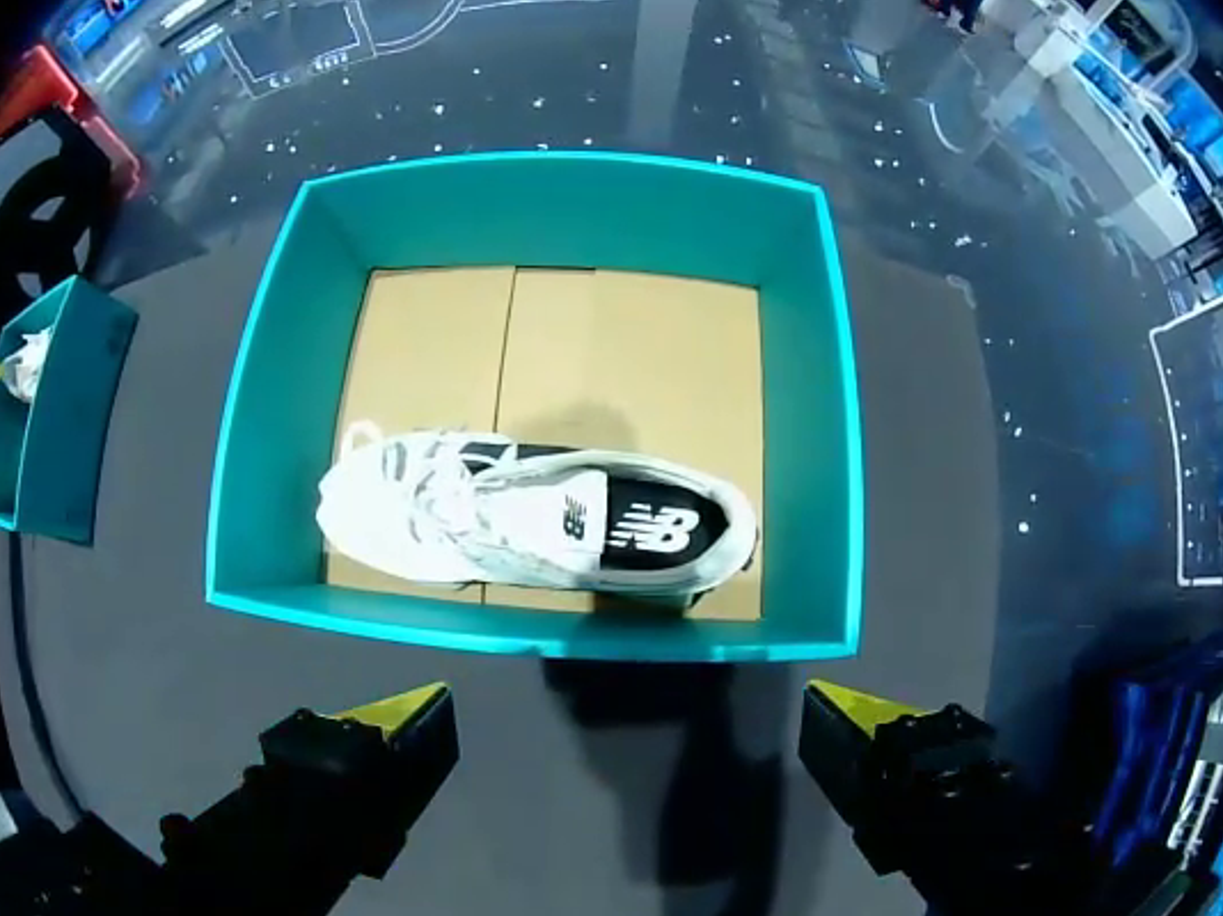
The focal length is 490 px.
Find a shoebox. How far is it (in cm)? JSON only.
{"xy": [550, 298], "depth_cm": 37.3}
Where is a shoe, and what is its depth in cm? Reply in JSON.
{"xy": [447, 507], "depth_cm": 27.1}
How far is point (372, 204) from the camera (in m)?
0.271
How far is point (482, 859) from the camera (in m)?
0.329
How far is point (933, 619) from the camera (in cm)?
38.0
